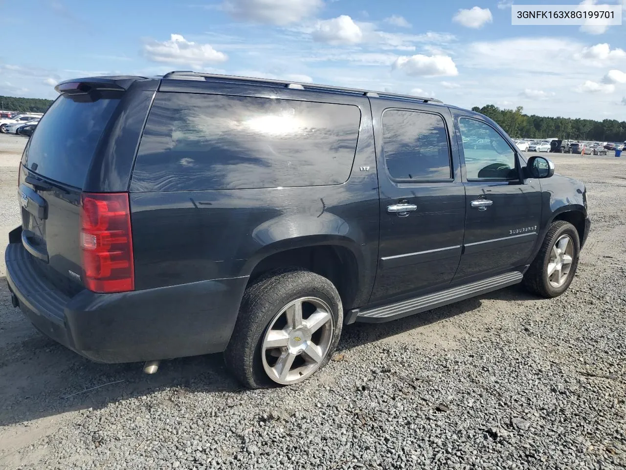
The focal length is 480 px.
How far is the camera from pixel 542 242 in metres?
4.78

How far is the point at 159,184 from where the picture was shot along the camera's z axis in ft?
8.00

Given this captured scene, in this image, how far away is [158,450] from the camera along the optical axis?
2.43 meters

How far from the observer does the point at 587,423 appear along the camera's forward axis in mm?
2779

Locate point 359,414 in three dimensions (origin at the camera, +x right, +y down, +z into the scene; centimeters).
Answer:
(27, 104, 278)

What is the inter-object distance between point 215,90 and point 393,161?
1373mm

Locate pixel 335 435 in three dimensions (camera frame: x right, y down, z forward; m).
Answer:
(0.12, 1.09, 2.59)

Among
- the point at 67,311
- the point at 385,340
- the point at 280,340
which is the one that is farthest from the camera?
the point at 385,340

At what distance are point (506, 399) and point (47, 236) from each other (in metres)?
2.94

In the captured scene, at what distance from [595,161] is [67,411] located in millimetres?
43242

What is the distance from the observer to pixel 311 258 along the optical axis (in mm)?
3273

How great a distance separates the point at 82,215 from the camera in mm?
2367

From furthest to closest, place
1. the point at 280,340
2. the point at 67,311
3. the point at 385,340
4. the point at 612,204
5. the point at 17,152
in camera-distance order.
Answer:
the point at 17,152 > the point at 612,204 > the point at 385,340 > the point at 280,340 > the point at 67,311

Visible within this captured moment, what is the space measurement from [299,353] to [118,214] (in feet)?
4.71

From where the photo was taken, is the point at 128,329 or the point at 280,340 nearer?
the point at 128,329

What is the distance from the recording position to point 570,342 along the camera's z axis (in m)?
3.88

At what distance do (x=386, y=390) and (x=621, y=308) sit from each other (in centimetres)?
301

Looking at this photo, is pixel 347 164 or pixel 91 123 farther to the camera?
pixel 347 164

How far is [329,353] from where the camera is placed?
3332mm

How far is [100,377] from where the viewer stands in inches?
122

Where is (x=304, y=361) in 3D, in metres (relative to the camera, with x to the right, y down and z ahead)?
(-0.05, 0.84, 3.20)

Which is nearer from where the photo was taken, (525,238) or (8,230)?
(525,238)

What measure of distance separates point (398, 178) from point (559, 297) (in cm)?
276
